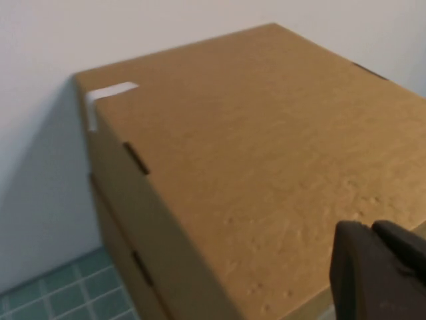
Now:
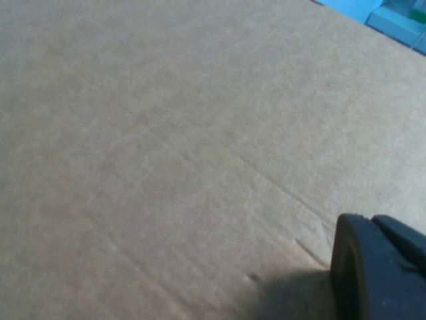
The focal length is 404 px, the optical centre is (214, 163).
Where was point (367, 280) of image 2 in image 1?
on the gripper
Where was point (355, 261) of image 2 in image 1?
on the gripper
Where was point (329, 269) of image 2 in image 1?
on the gripper
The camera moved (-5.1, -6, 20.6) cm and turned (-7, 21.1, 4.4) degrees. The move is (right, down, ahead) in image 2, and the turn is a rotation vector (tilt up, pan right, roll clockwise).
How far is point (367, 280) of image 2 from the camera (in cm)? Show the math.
Match in image 1: it moves with the camera, so can't triangulate
Depth ≈ 8.1 cm
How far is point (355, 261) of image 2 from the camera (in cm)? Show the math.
Match in image 1: it moves with the camera, so can't triangulate
Depth ≈ 9.2 cm
